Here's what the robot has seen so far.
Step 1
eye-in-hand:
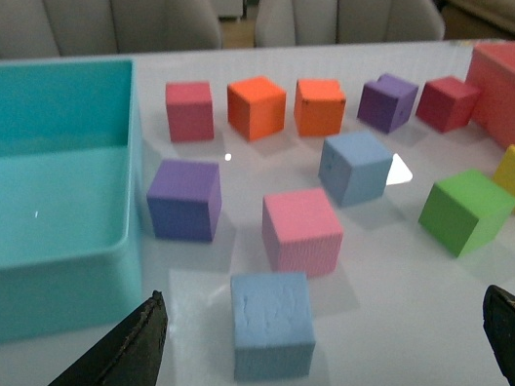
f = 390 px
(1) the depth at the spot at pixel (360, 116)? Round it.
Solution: about 59cm
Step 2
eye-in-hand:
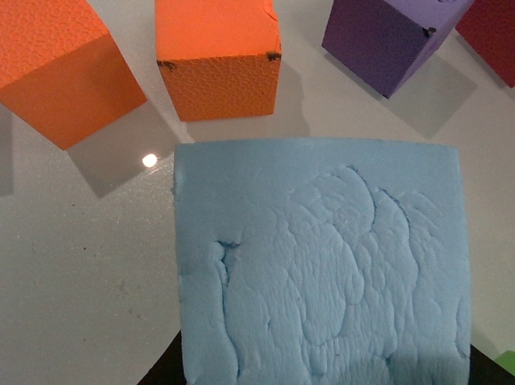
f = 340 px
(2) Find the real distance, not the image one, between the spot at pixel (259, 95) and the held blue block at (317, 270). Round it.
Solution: about 15cm
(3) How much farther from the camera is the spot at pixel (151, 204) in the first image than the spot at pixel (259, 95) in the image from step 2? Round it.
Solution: 18cm
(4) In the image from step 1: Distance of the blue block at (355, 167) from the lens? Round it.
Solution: about 41cm
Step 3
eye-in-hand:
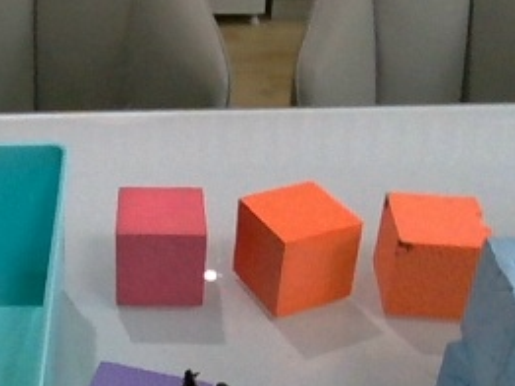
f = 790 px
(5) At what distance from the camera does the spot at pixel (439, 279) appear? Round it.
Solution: about 52cm
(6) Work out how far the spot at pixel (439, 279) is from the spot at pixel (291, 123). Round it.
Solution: about 31cm
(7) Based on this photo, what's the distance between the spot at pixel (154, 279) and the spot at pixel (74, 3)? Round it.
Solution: about 52cm
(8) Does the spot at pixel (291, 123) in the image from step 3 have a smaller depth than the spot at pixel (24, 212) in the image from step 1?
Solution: no
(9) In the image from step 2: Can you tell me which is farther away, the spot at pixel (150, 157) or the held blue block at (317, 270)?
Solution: the spot at pixel (150, 157)
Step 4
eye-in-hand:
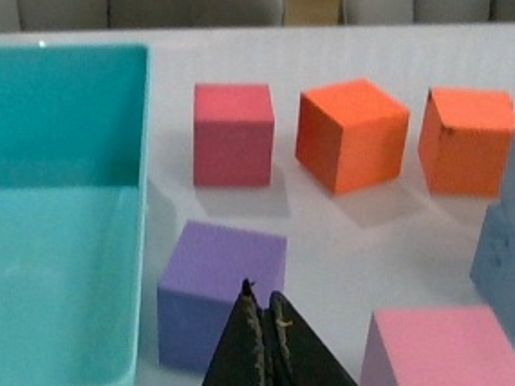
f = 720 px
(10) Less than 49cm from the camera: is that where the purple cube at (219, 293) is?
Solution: yes
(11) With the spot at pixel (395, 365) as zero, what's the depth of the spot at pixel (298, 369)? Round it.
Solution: about -25cm
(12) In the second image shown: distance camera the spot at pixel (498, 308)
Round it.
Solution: about 18cm
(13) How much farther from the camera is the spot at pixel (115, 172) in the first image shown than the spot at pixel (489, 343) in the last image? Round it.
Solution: 13cm
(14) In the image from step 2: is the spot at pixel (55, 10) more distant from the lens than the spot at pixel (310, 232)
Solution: yes
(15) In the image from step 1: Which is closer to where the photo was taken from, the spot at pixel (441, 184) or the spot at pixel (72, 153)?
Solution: the spot at pixel (441, 184)
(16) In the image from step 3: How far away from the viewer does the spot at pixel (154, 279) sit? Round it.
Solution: about 51cm
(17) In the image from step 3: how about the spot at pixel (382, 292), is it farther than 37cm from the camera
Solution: yes
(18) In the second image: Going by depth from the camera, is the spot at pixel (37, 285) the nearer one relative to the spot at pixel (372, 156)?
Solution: no
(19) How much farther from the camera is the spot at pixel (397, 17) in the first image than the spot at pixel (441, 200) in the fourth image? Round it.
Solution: 42cm
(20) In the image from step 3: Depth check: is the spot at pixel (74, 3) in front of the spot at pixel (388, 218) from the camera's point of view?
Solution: no
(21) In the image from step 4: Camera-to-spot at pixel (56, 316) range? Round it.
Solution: about 43cm
